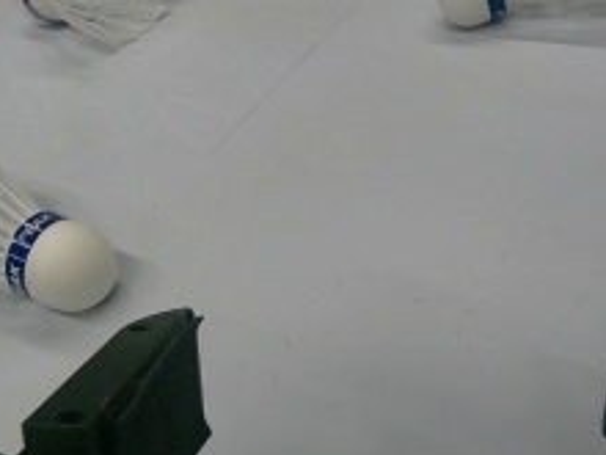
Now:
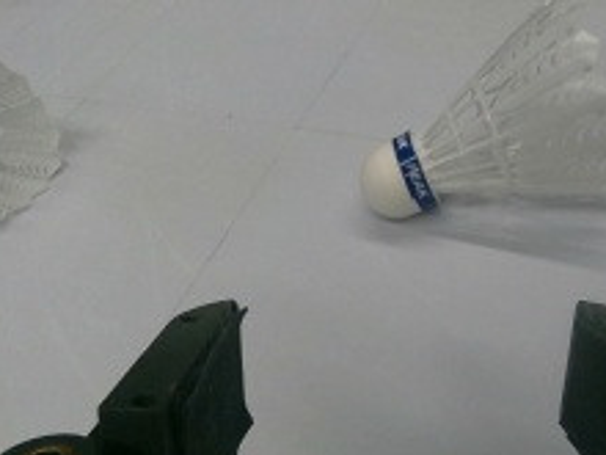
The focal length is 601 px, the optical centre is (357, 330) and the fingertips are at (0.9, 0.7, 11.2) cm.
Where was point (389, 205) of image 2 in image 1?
[465, 6]
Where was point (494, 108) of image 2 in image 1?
out of view
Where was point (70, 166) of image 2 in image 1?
[172, 14]
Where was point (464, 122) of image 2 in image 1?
out of view
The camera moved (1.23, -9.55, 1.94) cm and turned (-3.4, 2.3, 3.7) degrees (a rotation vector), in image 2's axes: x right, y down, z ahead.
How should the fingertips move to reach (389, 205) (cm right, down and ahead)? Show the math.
In image 1: (465, 6)
Lens distortion: small
Corrected for the turn = (465, 6) rotated by (3.4, -2.3, -3.7) degrees = (421, -45)
Parallax in y = -45 - 205 = -250 px
Pixels from centre = -45 - 330 = -375 px
Depth = (focal length * move down - pixels from centre * move ahead) / parallax = (601 * (-9.55) - (-375) * 1.94) / (-250) = (-5739.55 - (-727.5)) / (-250) = -5012.05 / (-250) = 20.0 cm
Right of the camera = (x - centre x) * depth / focal length = (389 - 357) * 20.0 / 601 = 1.1 cm
Down from the camera = (y - centre y) * depth / focal length = (205 - 330) * 20.0 / 601 = -4.2 cm
Offset = (right, down, depth) - fingertips = (1.1, -4.2, 20.0) - (0.9, 0.7, 11.2) = (0.2, -4.9, 8.8) cm
Between the fingers? no
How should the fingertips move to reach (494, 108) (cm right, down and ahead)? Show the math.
In image 1: out of view, so can't triangulate
Estimated depth ~ 17.3 cm
Right of the camera = (x - centre x) * depth / focal length = (494 - 357) * 17.3 / 601 = 3.9 cm
Down from the camera = (y - centre y) * depth / focal length = (108 - 330) * 17.3 / 601 = -6.4 cm
Offset = (right, down, depth) - fingertips = (3.9, -6.4, 17.3) - (0.9, 0.7, 11.2) = (3.0, -7.1, 6.1) cm
Between the fingers? no
